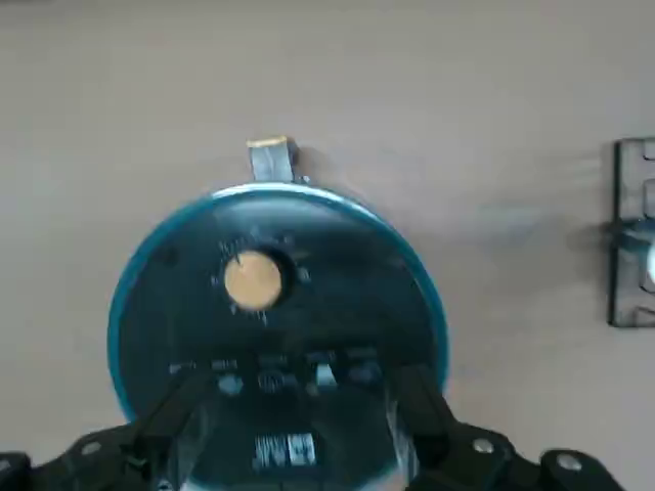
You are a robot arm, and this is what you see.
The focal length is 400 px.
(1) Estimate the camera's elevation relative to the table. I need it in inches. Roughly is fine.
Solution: about 19 in
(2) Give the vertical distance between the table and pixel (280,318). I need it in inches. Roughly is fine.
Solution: about 10 in
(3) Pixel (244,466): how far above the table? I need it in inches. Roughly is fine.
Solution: about 10 in
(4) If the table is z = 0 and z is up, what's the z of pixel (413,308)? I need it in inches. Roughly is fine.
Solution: about 10 in
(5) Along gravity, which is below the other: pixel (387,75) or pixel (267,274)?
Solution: pixel (387,75)
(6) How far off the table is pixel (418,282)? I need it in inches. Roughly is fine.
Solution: about 10 in
